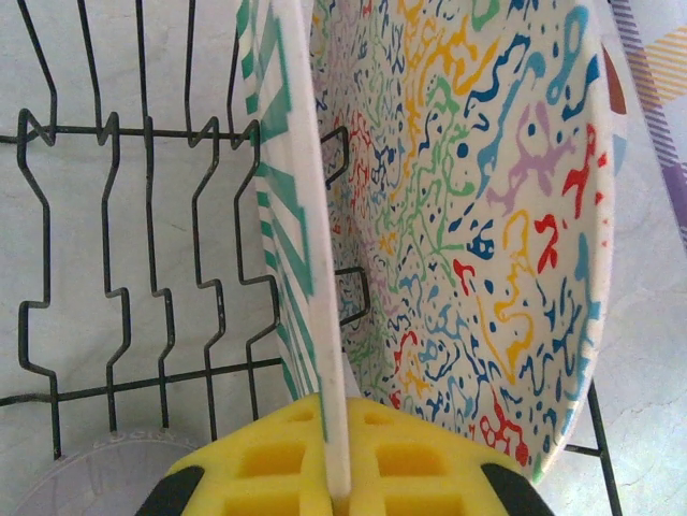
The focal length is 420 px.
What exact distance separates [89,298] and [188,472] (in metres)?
0.22

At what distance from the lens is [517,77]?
0.295ft

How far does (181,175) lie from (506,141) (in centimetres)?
23.3

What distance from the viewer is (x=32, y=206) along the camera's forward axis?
241 mm

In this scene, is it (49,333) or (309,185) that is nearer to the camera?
(309,185)

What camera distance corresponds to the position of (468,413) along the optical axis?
0.14 m

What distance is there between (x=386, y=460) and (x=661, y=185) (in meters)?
0.63

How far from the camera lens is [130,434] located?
229 mm

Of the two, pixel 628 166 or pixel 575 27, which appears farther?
pixel 628 166

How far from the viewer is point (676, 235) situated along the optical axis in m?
0.53

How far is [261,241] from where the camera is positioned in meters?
0.29

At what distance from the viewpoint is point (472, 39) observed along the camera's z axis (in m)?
0.11

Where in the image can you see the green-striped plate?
[281, 216]

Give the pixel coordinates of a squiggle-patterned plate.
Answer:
(482, 216)

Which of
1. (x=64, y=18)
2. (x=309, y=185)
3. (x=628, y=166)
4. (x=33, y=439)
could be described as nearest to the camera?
(x=309, y=185)

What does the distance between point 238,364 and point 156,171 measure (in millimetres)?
136

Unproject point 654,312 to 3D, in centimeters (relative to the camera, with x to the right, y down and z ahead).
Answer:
(36.6, 6.1, 48.1)

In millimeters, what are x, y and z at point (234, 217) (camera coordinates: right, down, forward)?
(-70, -28, 286)

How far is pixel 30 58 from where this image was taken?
25.3cm
